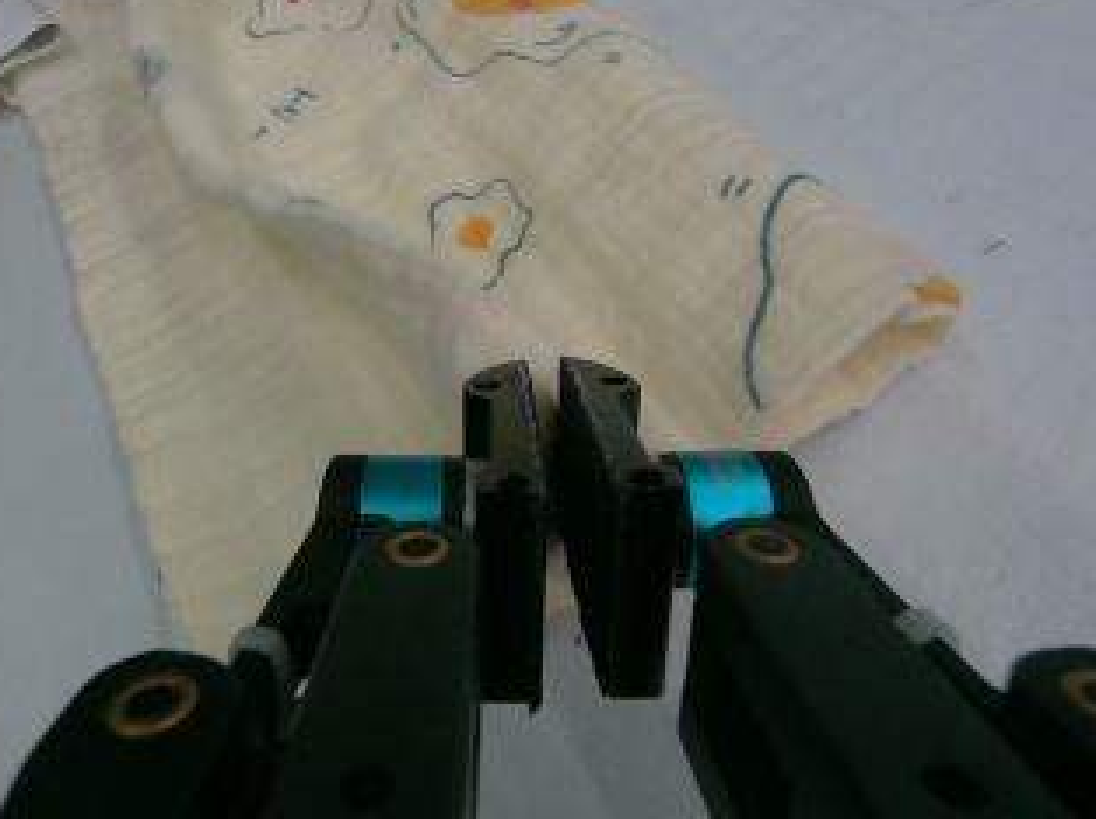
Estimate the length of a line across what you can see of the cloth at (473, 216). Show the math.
True size ≈ 16.0 cm
Edge pixels: (93, 338), (747, 129)
Size in pixels = √((747 - 93)² + (338 - 129)²) = 687 px
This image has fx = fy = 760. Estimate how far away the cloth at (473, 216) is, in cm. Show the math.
Depth = focal length · true size / size in pixels = 760 · 16.0 / 687 = 17.7 cm
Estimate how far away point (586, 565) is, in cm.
8.8
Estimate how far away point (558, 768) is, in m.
0.115
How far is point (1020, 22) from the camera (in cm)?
18.0
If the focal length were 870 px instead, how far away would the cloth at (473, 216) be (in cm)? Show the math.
Depth = focal length · true size / size in pixels = 870 · 16.0 / 687 = 20.3 cm
